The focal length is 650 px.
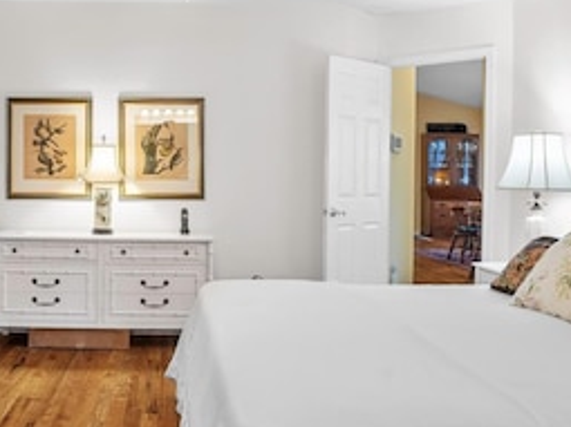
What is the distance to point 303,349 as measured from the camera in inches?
82.6

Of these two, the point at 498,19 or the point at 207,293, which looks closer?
the point at 207,293

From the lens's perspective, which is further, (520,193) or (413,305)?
(520,193)

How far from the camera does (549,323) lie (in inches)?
105

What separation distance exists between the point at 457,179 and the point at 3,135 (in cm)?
968

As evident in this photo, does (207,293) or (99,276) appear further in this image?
(99,276)

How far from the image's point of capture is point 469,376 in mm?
1913

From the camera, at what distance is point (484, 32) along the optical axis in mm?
4967

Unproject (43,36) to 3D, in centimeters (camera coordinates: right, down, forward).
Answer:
(-185, -135, 468)

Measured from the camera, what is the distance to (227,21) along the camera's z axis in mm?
4956

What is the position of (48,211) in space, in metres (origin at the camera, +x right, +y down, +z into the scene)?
(-1.82, -0.02, 4.77)

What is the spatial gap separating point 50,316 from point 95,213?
80 centimetres

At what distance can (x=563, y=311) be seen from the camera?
8.97 feet

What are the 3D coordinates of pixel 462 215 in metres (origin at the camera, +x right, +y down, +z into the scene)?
(2.75, 0.00, 11.23)

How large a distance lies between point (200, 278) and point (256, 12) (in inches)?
82.5

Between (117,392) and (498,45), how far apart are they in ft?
11.6

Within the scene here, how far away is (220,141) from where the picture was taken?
197 inches

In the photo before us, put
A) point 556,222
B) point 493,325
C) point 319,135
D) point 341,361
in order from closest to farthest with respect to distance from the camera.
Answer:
point 341,361
point 493,325
point 556,222
point 319,135

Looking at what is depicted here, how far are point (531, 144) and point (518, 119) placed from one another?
791 millimetres

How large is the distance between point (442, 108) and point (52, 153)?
925cm

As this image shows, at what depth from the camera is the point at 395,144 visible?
7.14 m

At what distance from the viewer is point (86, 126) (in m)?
4.78

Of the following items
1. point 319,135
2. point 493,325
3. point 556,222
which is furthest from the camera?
point 319,135
